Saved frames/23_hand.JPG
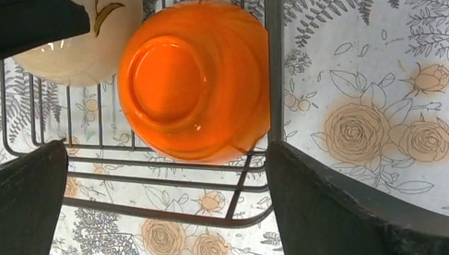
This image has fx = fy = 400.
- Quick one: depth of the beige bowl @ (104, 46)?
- 0.264 m
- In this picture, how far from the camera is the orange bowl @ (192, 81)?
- 0.230 m
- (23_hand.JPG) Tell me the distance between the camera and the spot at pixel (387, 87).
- 0.277 m
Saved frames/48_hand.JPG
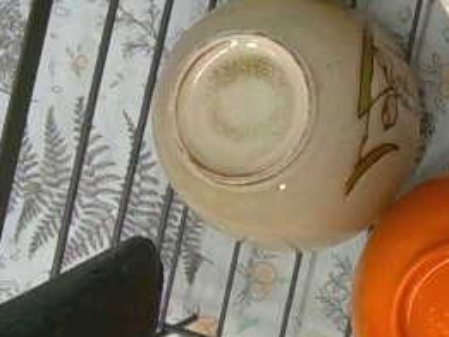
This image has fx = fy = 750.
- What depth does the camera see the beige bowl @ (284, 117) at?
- 0.278 m
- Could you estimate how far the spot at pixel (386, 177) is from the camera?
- 0.295 m
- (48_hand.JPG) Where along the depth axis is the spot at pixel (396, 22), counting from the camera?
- 0.349 m
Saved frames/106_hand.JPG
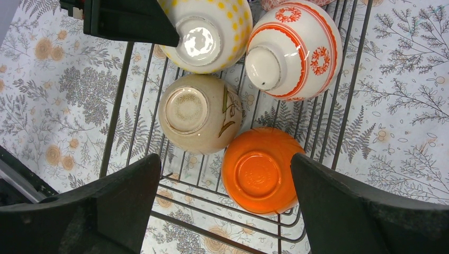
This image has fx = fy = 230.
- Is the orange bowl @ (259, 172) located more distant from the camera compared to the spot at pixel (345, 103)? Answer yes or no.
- No
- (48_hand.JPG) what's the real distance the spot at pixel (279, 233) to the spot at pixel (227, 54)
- 0.071 m
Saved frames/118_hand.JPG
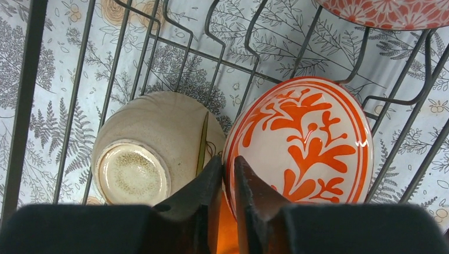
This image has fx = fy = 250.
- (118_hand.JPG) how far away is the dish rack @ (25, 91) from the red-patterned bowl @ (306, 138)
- 0.202 m
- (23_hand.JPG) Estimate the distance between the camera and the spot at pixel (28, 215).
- 0.104 m
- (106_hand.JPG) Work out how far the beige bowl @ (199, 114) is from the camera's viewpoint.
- 0.274 m
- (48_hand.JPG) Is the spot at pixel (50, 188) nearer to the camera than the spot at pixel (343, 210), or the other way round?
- The spot at pixel (343, 210)
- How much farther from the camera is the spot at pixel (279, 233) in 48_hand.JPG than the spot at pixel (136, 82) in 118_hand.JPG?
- 0.049 m
